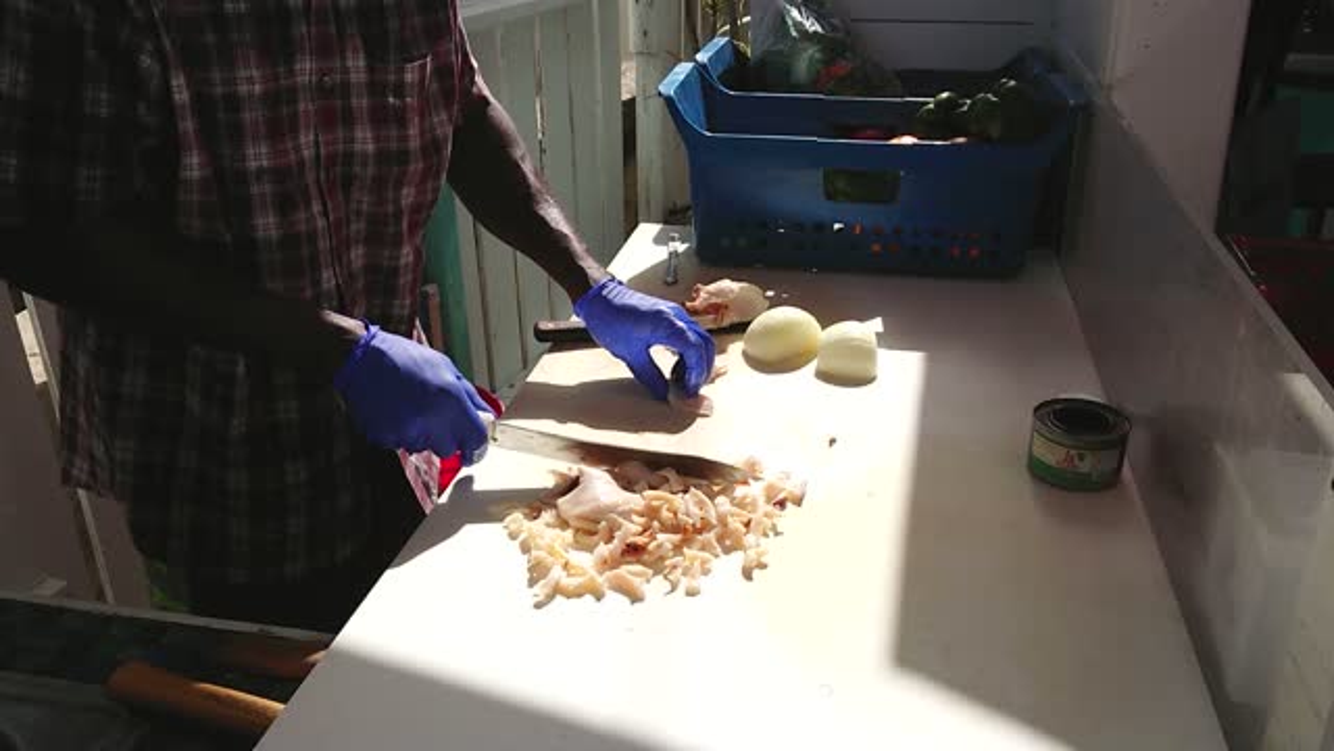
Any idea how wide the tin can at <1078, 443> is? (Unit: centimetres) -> 8.1
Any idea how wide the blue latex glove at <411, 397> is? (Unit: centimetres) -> 9.5
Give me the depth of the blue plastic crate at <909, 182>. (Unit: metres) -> 2.001
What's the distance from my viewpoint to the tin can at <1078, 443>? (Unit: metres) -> 1.500
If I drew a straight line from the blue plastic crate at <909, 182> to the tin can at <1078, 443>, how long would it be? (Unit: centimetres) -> 57.7
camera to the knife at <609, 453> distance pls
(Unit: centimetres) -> 157.7
